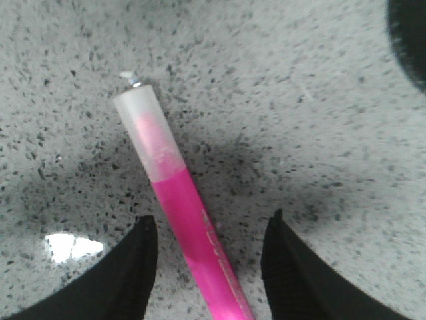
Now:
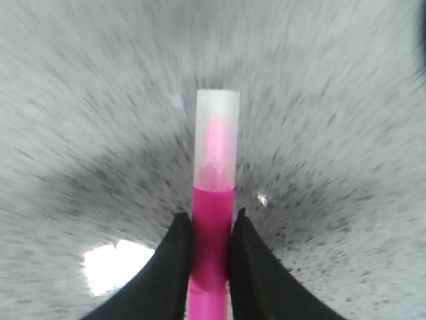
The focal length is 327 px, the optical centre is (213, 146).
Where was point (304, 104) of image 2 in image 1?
[267, 88]
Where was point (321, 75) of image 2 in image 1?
[285, 57]
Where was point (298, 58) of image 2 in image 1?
[261, 37]
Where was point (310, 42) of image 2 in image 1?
[274, 20]
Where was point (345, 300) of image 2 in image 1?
hidden
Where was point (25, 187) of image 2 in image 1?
out of view
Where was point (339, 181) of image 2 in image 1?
[302, 171]
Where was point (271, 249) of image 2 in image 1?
on the gripper
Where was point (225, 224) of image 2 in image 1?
moved
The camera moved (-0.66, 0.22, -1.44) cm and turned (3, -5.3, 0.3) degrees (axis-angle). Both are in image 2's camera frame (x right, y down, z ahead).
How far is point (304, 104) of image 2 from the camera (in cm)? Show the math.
Same point in image 1: (267, 88)
Lens distortion: small
Without the rotation = (267, 88) rotated by (-3, 5.3, -0.3) degrees = (298, 104)
Parallax in x = 298 − 304 = -6 px, too small to triangulate
Depth ≈ 15.5 cm
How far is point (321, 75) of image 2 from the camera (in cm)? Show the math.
Same point in image 1: (285, 57)
Lens distortion: small
Without the rotation = (285, 57) rotated by (-3, 5.3, -0.3) degrees = (316, 73)
Parallax in x = 316 − 321 = -5 px, too small to triangulate
Depth ≈ 15.5 cm
